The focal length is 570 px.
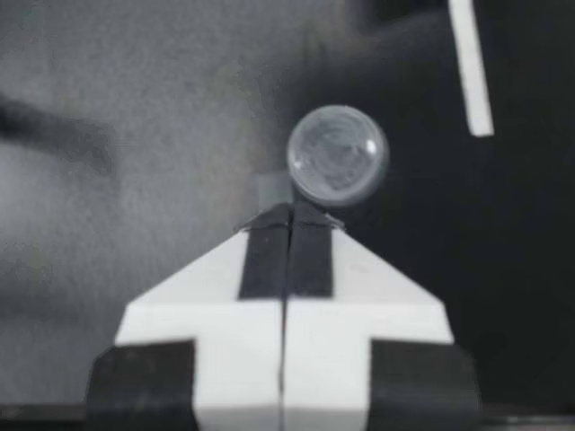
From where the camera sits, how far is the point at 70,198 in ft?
1.096

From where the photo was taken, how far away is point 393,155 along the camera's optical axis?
0.922 feet

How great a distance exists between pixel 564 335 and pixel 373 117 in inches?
5.25

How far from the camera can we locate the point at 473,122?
27.2 centimetres

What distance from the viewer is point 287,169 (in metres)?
0.296

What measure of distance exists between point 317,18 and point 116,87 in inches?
4.90

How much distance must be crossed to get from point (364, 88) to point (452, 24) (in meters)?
0.053

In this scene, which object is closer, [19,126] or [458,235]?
[458,235]

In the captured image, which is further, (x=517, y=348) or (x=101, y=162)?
(x=101, y=162)

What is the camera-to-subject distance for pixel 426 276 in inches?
10.49

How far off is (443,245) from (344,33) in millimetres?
123

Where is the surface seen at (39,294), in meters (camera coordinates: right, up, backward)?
(-0.141, -0.041, -0.330)

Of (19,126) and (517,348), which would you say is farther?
(19,126)

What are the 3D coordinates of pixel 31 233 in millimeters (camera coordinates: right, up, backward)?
(-150, -5, -339)

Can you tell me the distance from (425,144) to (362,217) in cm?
4.7

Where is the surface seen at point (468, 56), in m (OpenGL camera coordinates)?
(0.090, 0.082, -0.279)

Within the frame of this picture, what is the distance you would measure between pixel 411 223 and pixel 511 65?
8.9cm

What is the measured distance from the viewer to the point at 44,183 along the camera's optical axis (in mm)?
342

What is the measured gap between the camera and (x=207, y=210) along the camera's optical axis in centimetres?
30.5

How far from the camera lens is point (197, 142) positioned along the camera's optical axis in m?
0.314

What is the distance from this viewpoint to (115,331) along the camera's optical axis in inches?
12.22
